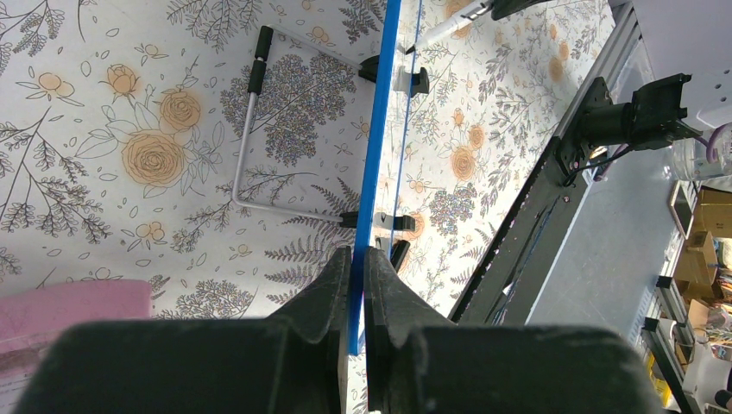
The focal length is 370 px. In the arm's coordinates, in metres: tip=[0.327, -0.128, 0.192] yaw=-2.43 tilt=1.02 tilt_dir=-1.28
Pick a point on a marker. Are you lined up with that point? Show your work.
Marker: pixel (448, 25)
Going straight down, the gripper lands at: (239, 237)
Offset right in the image ~ 0.089 m
Offset up in the image ~ 0.138 m
Image right, in the arm's axes = (cos(yaw), sin(yaw)) = (cos(-2.43), sin(-2.43)) = (-0.757, -0.653)
Image up, in the arm's axes = (-sin(yaw), cos(yaw)) = (0.653, -0.757)
Move = offset right * image right + offset up * image up = 0.089 * (-0.757, -0.653) + 0.138 * (0.653, -0.757) = (0.023, -0.163) m
New position = tip + move = (0.327, -0.128) + (0.023, -0.163) = (0.350, -0.291) m
Length of the move = sqrt(0.023**2 + (-0.163)**2) = 0.165 m
Lined up (within 0.02 m)? 0.165 >= 0.02, so no
